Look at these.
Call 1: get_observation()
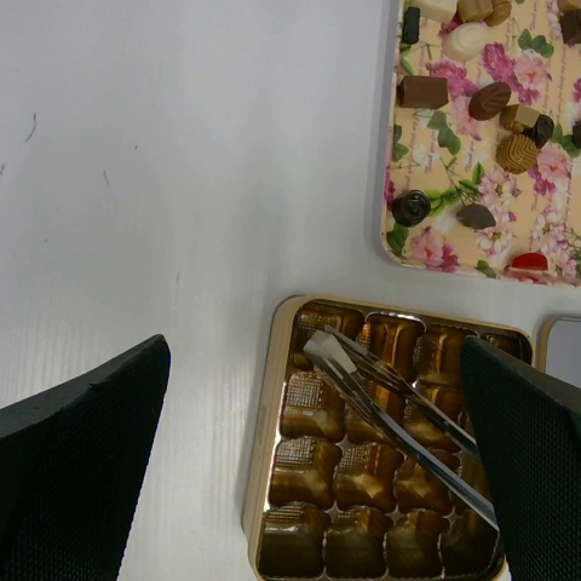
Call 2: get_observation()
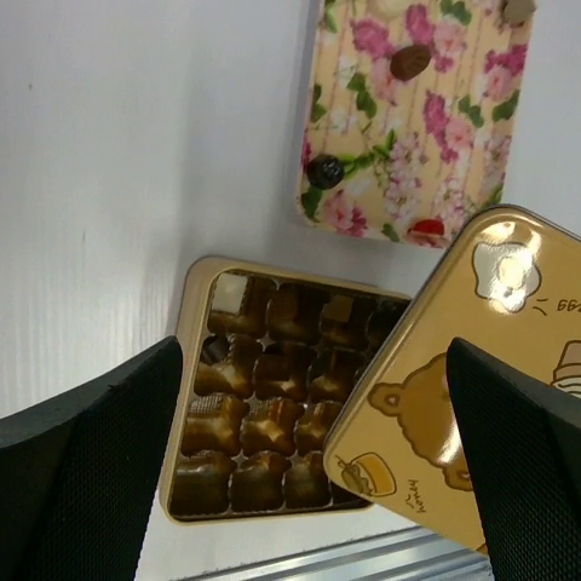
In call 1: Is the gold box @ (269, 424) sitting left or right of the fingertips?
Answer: Easy: left.
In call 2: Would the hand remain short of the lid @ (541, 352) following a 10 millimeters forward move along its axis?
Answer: yes
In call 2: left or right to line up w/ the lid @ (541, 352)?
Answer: Right, no doubt.
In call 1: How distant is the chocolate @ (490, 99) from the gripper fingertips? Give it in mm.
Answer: The chocolate @ (490, 99) is 311 millimeters away.
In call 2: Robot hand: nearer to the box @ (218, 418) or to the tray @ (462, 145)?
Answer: My pick is the box.
